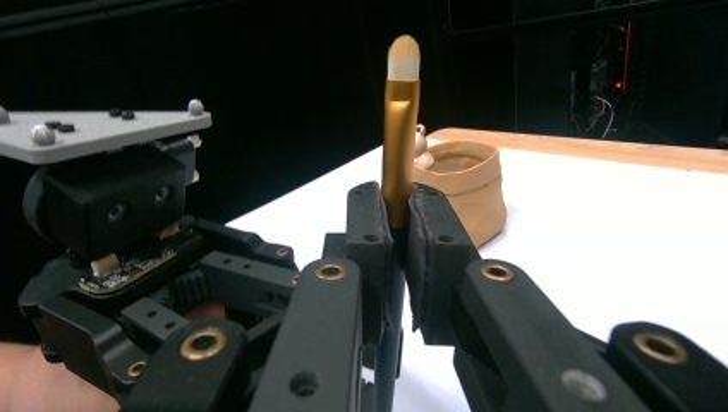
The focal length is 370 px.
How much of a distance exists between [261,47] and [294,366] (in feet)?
3.772

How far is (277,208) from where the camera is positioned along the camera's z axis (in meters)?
0.504

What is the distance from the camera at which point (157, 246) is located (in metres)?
0.151

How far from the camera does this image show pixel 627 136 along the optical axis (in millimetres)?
1656

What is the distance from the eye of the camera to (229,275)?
154mm

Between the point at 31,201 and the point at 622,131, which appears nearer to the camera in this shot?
the point at 31,201

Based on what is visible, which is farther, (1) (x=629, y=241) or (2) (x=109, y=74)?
(2) (x=109, y=74)

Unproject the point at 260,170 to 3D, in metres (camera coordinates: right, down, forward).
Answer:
(-0.307, -0.105, 1.115)

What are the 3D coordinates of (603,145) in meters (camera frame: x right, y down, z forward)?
(0.309, -0.078, 0.476)

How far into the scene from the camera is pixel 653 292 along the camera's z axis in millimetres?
236

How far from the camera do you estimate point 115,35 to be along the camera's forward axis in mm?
811

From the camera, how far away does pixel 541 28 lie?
1128mm

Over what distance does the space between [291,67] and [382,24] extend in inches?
16.42

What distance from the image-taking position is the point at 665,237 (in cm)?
27.6

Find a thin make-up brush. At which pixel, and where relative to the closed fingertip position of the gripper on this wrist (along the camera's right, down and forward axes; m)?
[399,110], offset (0.000, -0.029, -0.023)

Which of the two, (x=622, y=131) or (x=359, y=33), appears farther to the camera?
(x=622, y=131)

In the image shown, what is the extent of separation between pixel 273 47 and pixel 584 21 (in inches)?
34.09

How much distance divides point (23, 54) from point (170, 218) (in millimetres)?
867
